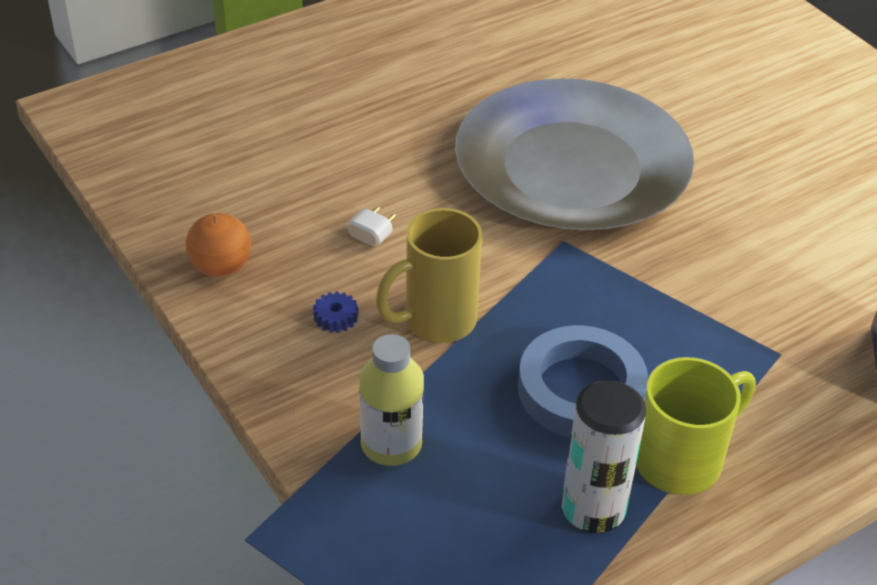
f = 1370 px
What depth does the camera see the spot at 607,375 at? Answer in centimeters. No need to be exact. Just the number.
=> 124
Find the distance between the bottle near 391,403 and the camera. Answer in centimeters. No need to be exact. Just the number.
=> 110
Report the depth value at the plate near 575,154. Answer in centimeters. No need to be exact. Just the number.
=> 145
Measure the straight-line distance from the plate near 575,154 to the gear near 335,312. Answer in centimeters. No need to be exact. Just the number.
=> 34
